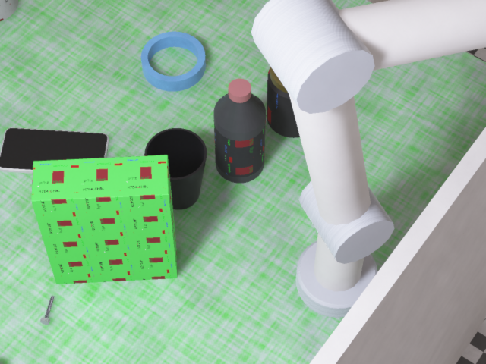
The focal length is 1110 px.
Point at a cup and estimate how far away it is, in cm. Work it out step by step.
Location: (181, 163)
Endpoints: (164, 130), (199, 195)
Span in pixels = sqrt((199 - 164)^2 + (195 - 130)^2) = 74 px
Physical span: about 10.4 cm
Distance = focal length * physical span / span in pixels = 1110 * 10.4 / 74 = 156.0 cm
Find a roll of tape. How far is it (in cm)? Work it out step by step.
Location: (175, 80)
Endpoints: (141, 61), (205, 61)
Span in pixels = 205 - 141 = 64 px
Physical span: about 9.5 cm
Distance = focal length * physical span / span in pixels = 1110 * 9.5 / 64 = 164.8 cm
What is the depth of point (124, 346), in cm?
143.8
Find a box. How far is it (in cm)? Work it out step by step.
Location: (106, 218)
Endpoints: (38, 223), (173, 216)
Span in pixels = sqrt((173 - 38)^2 + (223 - 216)^2) = 135 px
Physical span: about 16.3 cm
Distance = focal length * physical span / span in pixels = 1110 * 16.3 / 135 = 134.0 cm
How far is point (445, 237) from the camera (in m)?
1.244
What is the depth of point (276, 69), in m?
1.014
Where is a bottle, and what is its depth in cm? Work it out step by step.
Location: (239, 133)
Endpoints: (214, 131), (264, 131)
Span in pixels = 264 - 214 = 50 px
Physical span: about 6.7 cm
Distance = focal length * physical span / span in pixels = 1110 * 6.7 / 50 = 148.7 cm
